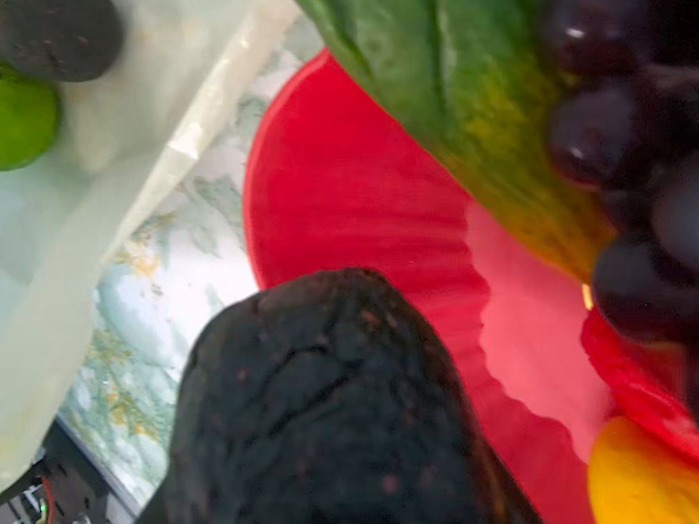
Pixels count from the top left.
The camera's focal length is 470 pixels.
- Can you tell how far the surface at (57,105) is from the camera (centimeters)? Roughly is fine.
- approximately 28 cm
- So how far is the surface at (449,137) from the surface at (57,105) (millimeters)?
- approximately 286 mm
